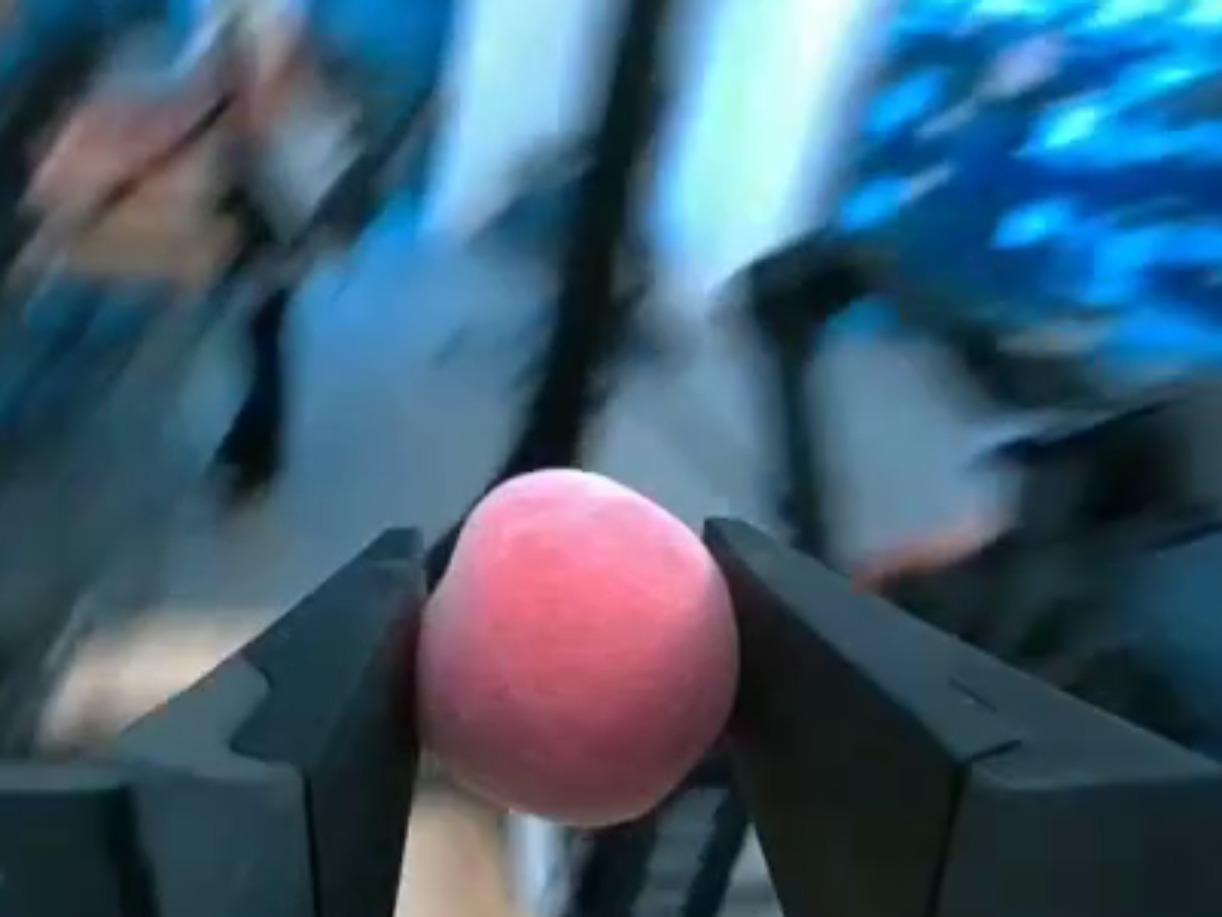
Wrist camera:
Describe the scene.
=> Two dark gripper jaws hold a round, pinkish object near the lower middle of the view. The background is heavily blurred, with bright blue patches at the upper right, pale areas and dark streaks.
Would you mind estimating how wide the pink ball @ column 574, row 644 is?
=> 30 millimetres.
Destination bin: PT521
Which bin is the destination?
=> Bin PT521
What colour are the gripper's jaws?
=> The gripper's jaws are black.
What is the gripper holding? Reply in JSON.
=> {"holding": "pink round object"}
Depth of the pink ball @ column 574, row 644 from the viewer?
=> 89 millimetres.
